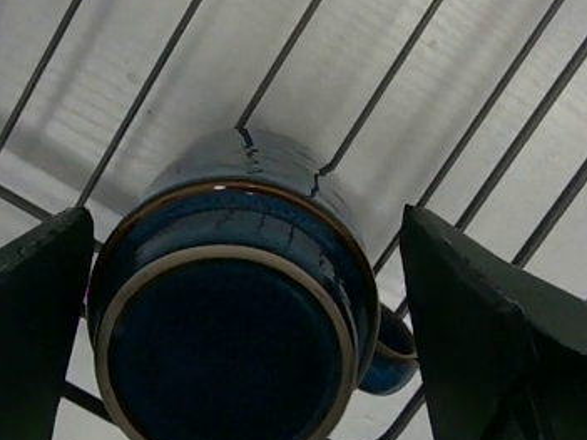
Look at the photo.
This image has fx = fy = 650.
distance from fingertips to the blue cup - 30mm
